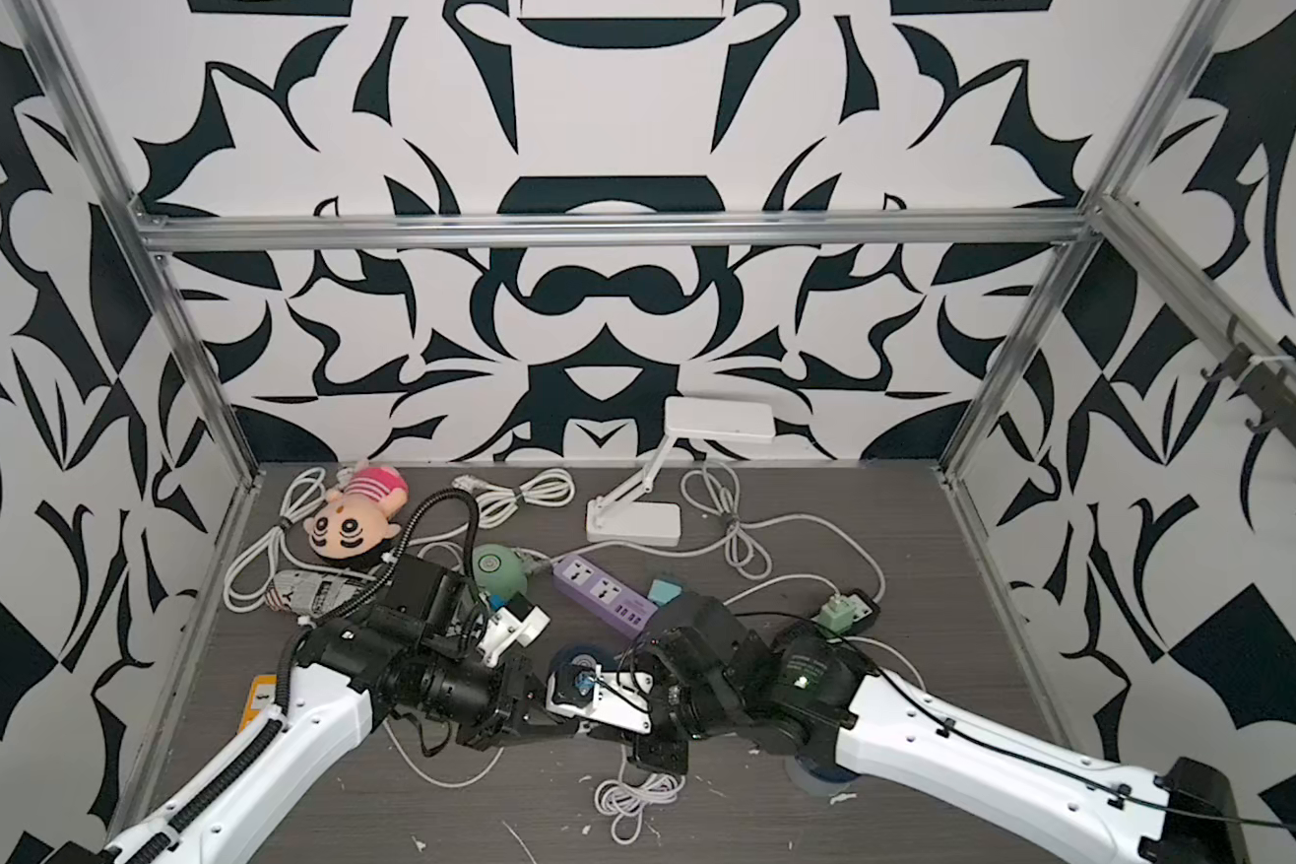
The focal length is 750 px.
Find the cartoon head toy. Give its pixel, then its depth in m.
(363, 503), 1.068 m
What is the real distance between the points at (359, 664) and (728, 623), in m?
0.280
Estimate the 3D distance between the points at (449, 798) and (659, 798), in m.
0.247
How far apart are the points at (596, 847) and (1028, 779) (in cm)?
50.9
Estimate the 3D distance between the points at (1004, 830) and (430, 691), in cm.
43.7
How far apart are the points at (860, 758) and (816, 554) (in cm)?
63.4
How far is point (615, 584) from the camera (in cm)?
104.0
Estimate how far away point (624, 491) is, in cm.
108.6
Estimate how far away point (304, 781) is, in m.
0.509
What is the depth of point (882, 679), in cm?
52.0
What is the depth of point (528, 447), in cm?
124.4
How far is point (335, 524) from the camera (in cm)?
103.3
